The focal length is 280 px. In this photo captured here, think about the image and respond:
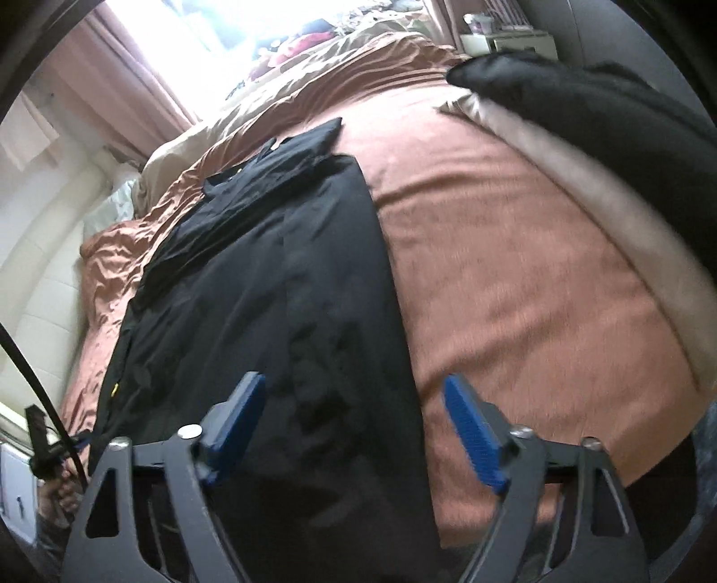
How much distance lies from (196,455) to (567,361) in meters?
0.20

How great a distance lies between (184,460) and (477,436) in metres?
0.10

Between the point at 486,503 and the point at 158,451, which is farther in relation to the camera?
the point at 486,503

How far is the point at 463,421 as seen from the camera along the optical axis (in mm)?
97

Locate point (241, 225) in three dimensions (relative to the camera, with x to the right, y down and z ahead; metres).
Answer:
(-0.142, -0.108, 0.337)

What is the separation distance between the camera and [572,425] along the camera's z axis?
0.12m

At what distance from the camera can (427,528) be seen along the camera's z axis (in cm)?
12.4

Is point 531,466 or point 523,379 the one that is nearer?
point 531,466

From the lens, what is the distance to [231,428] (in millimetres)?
82

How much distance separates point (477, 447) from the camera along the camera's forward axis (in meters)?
0.08

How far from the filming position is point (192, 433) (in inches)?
2.95

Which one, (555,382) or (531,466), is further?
(555,382)

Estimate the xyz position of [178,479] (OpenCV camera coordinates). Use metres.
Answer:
(-0.048, 0.047, 0.056)

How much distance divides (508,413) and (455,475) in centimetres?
5.1

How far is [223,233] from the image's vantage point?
342mm

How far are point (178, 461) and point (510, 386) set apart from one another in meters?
0.18

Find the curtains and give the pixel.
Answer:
[112,76]

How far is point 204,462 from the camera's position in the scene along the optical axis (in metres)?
0.07
